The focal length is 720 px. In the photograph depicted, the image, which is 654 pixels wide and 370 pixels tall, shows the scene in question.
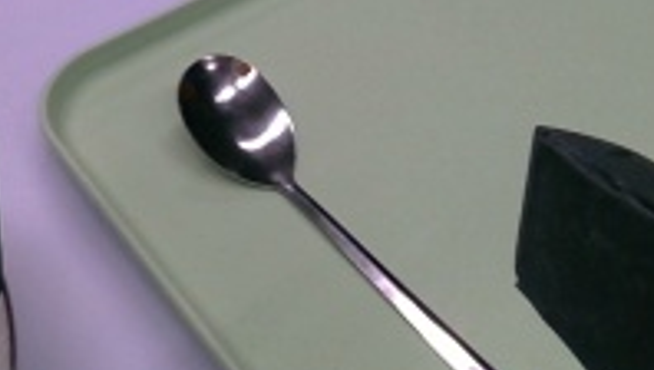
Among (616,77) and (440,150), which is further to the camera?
(616,77)

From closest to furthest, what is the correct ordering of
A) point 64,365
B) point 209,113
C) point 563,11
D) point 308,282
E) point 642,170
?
point 642,170 < point 64,365 < point 308,282 < point 209,113 < point 563,11

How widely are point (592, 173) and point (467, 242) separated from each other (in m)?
0.14

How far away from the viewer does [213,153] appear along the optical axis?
23.6 cm

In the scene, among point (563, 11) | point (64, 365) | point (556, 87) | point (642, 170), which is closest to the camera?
point (642, 170)

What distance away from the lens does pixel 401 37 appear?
288mm

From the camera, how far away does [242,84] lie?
242 mm

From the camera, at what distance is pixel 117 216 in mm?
210

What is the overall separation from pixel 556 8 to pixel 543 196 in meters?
0.23

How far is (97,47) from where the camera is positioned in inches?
10.04

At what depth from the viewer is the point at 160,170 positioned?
235 mm

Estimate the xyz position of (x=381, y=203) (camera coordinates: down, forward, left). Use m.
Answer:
(0.005, 0.235, -0.016)

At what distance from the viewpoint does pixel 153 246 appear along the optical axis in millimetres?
217

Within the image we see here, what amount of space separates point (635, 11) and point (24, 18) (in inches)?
9.78

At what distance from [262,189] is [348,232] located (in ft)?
0.10

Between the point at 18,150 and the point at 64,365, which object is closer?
the point at 64,365

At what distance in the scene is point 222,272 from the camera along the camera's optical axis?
214 mm

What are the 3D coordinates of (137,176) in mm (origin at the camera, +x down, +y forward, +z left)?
(-3, 233, 63)

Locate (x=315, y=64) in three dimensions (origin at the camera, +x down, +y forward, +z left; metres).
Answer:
(-0.046, 0.274, 0.005)

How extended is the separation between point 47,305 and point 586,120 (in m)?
0.19

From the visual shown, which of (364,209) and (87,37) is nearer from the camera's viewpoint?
(364,209)

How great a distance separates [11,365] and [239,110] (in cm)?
11.3

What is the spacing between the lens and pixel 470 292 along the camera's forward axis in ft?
0.71
